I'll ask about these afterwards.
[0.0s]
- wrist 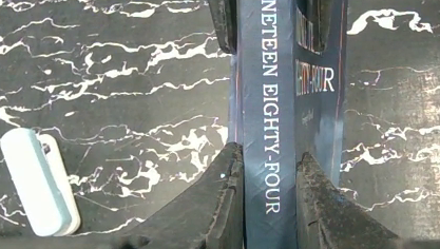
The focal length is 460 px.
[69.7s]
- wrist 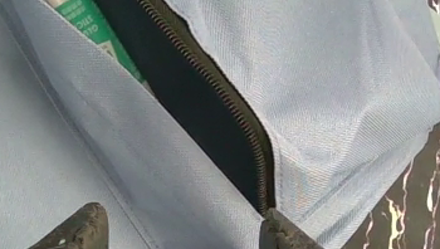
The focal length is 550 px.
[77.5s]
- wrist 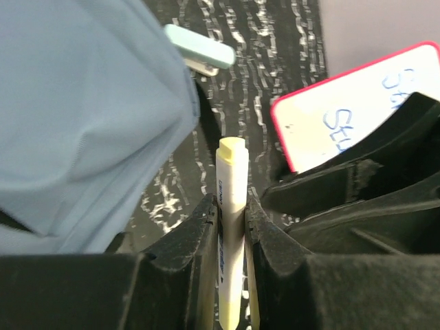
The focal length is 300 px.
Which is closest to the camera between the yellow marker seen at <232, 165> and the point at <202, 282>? The point at <202, 282>
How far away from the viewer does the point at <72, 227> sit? 0.215 m
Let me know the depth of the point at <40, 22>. 0.203 m
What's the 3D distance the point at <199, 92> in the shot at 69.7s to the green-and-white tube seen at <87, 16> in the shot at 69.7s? 0.057 m
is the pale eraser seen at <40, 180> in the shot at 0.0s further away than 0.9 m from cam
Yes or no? No
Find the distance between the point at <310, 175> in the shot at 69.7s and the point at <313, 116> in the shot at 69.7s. 0.025 m
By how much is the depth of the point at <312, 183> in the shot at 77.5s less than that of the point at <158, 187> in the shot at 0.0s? 0.280 m
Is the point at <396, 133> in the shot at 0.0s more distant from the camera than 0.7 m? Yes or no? No
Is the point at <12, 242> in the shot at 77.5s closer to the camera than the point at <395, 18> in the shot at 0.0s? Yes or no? Yes
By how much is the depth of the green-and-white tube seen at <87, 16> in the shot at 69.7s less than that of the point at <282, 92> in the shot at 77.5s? 0.357 m
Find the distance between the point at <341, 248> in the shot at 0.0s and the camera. 0.070 m
